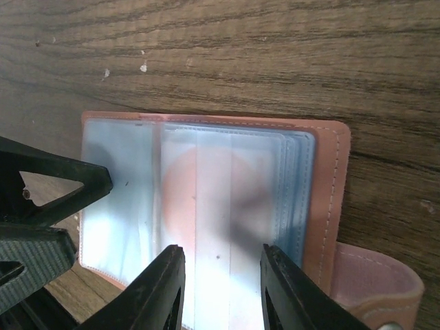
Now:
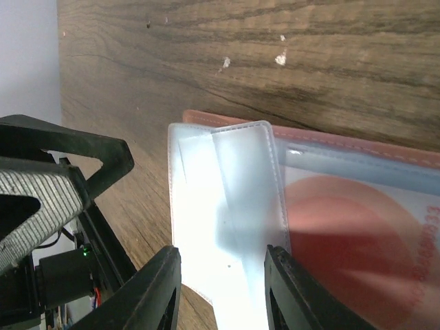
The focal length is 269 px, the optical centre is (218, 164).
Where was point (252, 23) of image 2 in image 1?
[122, 41]
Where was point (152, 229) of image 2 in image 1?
hidden
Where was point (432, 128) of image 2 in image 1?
[228, 103]
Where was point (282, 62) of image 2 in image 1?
[145, 70]
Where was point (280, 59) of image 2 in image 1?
[143, 68]
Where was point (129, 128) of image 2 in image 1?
[26, 142]
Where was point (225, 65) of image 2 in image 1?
[106, 75]
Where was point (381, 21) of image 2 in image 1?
[195, 40]
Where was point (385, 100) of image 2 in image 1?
[204, 89]
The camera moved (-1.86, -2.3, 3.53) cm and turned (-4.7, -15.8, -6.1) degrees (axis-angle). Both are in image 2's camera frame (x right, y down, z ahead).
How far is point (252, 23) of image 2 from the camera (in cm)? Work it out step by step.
Same point in image 1: (122, 41)
Lens distortion: small
With the camera's turn undone = (122, 41) rotated by (4.7, 15.8, 6.1) degrees = (212, 15)
Disparity in x = 212 - 252 = -40 px
Pixels from centre = 212 - 218 = -6 px
Depth = (focal length · move right - pixels from centre · move ahead) / disparity = (269 · (-1.86) - (-6) · 3.53) / (-40) = (-500.34 - (-21.18)) / (-40) = -479.16 / (-40) = 12.0 cm
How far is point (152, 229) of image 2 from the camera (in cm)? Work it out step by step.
Same point in image 1: hidden, so can't triangulate
Depth ≈ 21.8 cm
